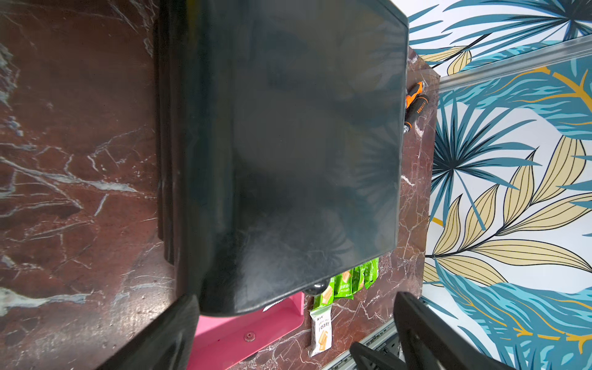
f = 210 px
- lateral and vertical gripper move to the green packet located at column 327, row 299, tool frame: 6.3 cm right, 27.3 cm down
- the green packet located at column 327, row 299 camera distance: 39.4 cm
